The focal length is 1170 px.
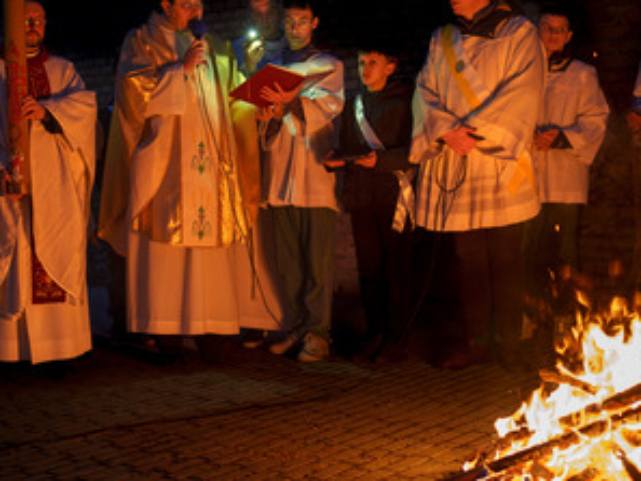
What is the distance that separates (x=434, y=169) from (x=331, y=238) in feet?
3.17

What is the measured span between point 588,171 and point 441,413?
10.7ft

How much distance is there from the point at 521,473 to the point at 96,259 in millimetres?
7673

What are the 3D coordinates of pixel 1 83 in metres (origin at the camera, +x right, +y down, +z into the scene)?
(-1.88, -0.93, 6.71)

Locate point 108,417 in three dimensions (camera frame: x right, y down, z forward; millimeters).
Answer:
(-1011, 851, 5576)

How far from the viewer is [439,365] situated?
704cm

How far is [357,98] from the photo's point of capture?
7.78 meters

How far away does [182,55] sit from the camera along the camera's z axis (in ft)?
24.0

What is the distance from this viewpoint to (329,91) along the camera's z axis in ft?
25.0

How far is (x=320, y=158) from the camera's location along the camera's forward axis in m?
7.51

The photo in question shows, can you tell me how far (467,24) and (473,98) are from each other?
45 cm

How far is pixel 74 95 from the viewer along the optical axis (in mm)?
6957

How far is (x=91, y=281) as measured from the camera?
37.3ft

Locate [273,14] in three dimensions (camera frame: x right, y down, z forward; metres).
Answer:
(-0.32, -1.52, 7.85)

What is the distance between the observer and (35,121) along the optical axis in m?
6.78

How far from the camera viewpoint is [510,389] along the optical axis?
20.8 ft
